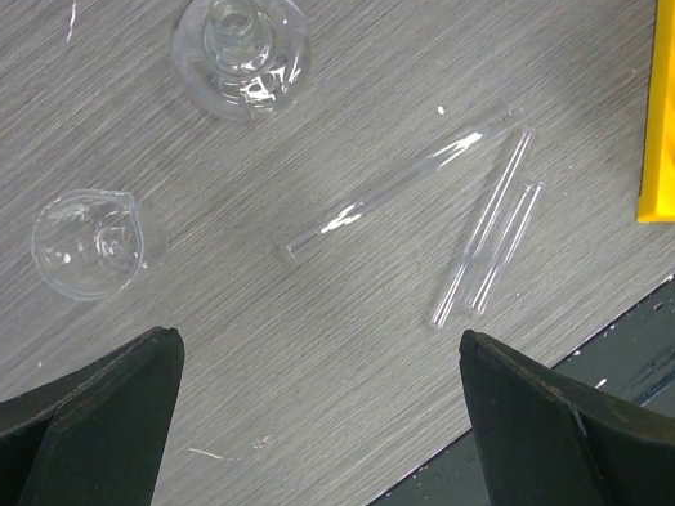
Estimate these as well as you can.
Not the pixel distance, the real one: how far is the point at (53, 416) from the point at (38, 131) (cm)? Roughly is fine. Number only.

30

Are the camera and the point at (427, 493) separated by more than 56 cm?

nope

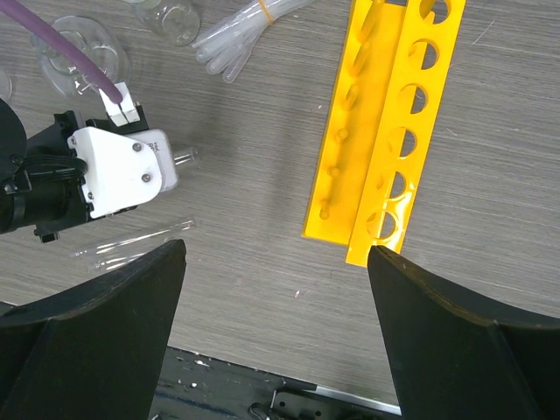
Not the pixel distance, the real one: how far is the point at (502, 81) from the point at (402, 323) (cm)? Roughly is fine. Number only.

32

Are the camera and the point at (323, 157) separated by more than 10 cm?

yep

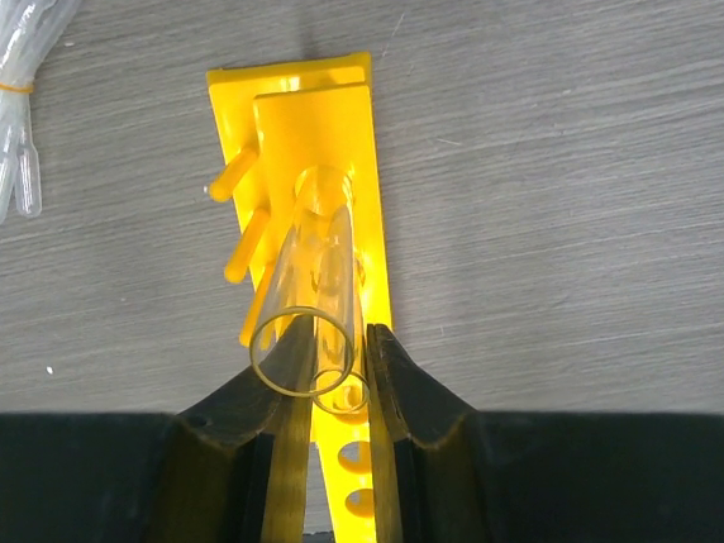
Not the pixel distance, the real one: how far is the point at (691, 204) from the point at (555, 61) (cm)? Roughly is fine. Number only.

11

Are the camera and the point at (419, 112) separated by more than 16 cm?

yep

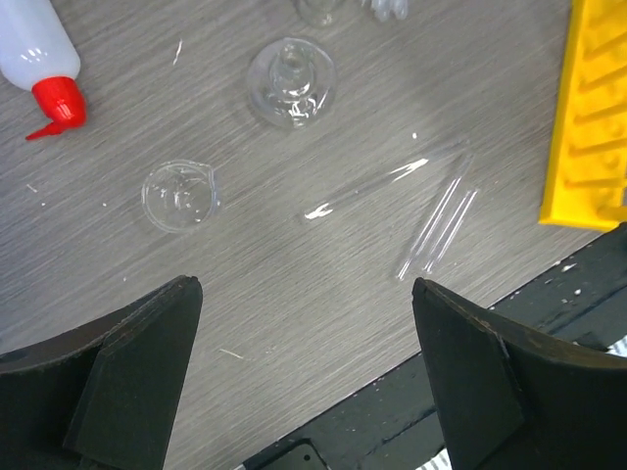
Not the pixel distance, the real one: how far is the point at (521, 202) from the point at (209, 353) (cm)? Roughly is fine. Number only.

35

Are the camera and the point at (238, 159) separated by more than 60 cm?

nope

